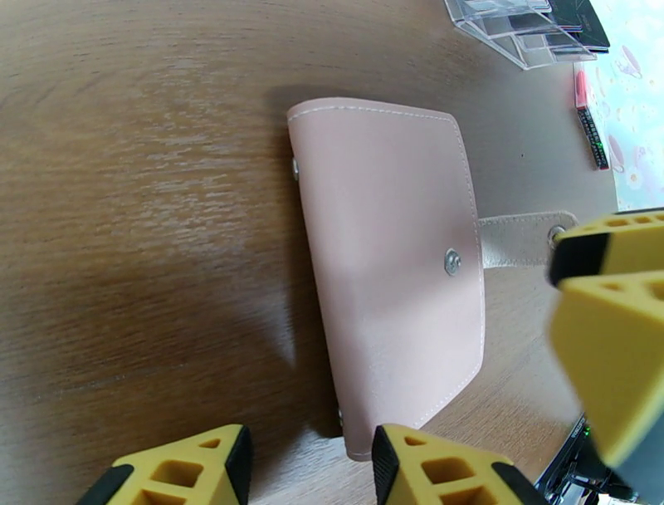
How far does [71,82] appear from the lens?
0.212ft

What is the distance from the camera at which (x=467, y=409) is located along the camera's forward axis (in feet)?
0.47

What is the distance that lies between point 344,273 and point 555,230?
8.0 cm

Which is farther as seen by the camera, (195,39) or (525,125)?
(525,125)

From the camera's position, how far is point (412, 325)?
0.10m

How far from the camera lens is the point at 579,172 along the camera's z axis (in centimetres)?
24.3

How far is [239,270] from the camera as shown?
9.1 cm

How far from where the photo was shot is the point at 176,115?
8.1 cm

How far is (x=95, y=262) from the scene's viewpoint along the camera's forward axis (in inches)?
2.83

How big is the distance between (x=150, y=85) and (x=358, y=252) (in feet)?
0.24

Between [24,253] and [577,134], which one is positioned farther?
[577,134]

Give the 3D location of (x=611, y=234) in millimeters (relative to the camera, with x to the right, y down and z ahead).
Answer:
(87, -8, 73)

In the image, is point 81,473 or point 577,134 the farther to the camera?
point 577,134

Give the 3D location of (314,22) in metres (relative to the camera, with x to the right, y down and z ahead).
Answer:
(-0.001, -0.084, 0.101)

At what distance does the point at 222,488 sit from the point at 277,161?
0.08 metres

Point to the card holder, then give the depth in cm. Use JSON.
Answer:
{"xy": [390, 266], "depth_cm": 9.6}

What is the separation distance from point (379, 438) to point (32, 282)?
0.318 feet

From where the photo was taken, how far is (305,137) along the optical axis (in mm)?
87
